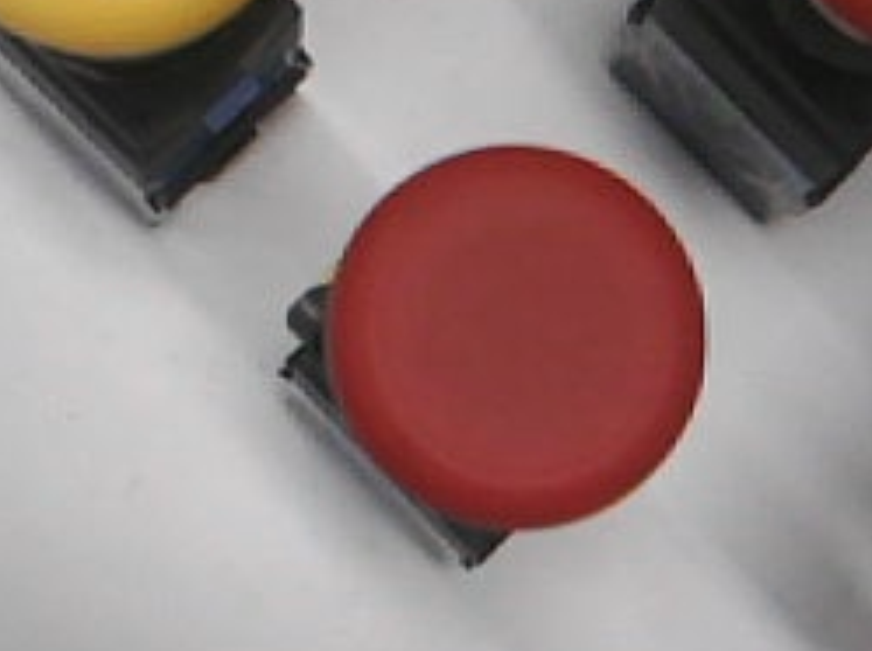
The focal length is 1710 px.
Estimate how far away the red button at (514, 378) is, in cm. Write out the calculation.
Actual size ~ 3.8 cm
Endpoints: (514, 148), (514, 526)
Size in the image = 526 - 148 = 378 px
Distance = focal length * actual size / size in the image = 1710 * 3.8 / 378 = 17.2 cm
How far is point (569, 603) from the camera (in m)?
0.244
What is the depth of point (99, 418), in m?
0.236
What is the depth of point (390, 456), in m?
0.169
